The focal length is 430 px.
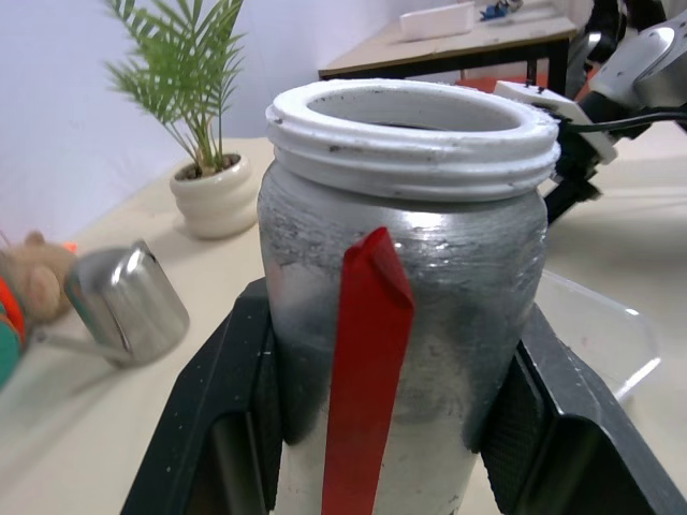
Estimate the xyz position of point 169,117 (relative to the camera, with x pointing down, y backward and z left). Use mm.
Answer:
(-172, -514, 211)

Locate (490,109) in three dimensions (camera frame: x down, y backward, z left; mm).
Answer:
(-25, -70, -25)

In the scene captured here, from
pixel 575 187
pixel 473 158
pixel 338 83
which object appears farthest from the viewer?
pixel 575 187

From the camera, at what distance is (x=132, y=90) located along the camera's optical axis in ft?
1.654

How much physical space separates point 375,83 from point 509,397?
0.189ft

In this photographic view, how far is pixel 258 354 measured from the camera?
0.063m

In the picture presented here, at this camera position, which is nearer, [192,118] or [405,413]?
[405,413]

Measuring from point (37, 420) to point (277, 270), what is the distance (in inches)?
16.46

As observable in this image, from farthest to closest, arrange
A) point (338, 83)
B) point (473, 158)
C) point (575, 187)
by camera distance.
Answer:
point (575, 187)
point (338, 83)
point (473, 158)

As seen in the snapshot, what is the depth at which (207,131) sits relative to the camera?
1.701 feet

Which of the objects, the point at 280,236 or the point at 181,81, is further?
the point at 181,81

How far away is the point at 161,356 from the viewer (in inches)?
15.75

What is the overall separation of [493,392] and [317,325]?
0.099 feet

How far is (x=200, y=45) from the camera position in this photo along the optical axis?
473mm

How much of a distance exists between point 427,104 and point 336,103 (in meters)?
0.016

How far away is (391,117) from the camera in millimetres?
76

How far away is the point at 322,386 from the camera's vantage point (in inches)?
2.53

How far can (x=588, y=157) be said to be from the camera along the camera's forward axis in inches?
13.98

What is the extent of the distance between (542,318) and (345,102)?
5.0 cm

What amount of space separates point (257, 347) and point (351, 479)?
2.7 centimetres

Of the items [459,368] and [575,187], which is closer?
[459,368]

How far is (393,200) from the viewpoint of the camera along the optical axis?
56 millimetres

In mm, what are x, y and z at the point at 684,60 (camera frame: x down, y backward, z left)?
(-142, -300, -245)
